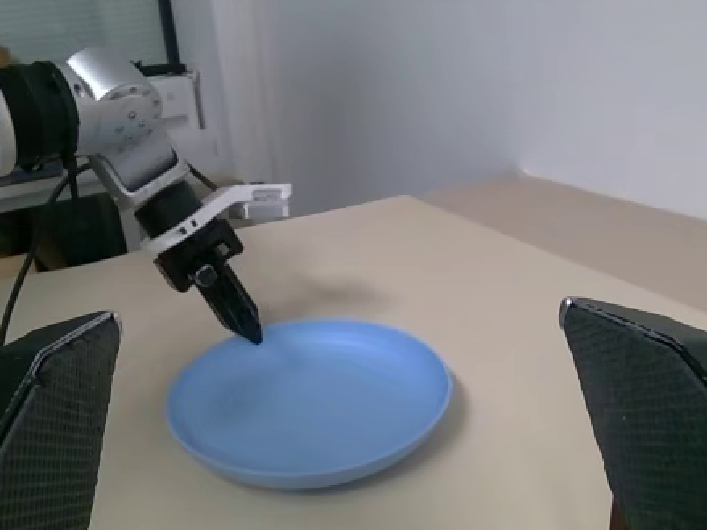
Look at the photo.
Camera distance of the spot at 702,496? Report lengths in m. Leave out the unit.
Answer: 0.072
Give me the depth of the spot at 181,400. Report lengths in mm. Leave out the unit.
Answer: 432
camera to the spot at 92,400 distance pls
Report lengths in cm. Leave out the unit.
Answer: 8.3
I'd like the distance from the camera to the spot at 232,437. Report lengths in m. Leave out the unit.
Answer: 0.397
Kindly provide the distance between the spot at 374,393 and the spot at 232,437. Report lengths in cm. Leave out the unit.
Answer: 10.2
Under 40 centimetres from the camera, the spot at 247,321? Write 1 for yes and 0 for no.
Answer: 0
